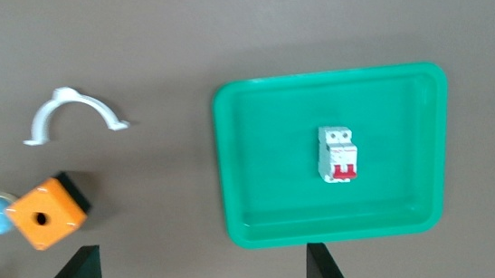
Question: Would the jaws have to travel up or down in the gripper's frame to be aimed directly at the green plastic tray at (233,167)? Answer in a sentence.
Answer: To aim directly at the green plastic tray at (233,167), the end effector must shift, in its own frame, down.

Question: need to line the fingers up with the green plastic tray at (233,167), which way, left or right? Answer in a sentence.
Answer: For alignment with the green plastic tray at (233,167), the direction of travel is right.

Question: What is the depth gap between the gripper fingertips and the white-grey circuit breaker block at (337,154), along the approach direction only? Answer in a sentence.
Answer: To be level with the white-grey circuit breaker block at (337,154), the gripper must still advance 30.8cm.

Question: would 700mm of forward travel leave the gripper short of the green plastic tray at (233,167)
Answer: no

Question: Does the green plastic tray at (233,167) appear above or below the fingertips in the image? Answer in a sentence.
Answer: In the image, the green plastic tray at (233,167) is above the fingertips.

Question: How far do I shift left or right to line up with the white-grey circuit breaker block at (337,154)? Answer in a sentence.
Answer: Laterally, the white-grey circuit breaker block at (337,154) lies away from the gripper tips by 16.3cm to the right.

